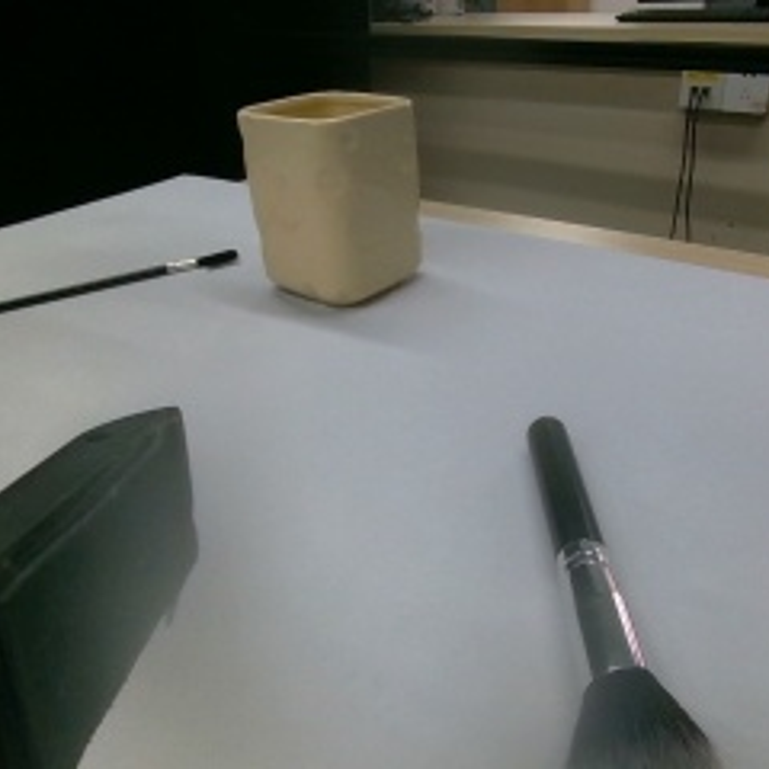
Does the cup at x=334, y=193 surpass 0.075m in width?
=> Yes
